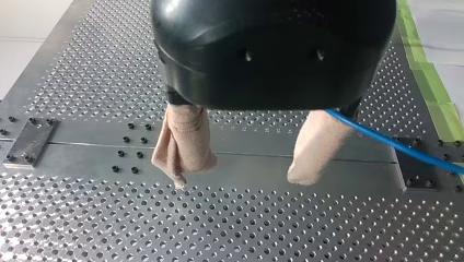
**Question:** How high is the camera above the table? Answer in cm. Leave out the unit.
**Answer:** 44.0

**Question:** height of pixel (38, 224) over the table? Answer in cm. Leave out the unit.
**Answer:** 0.0

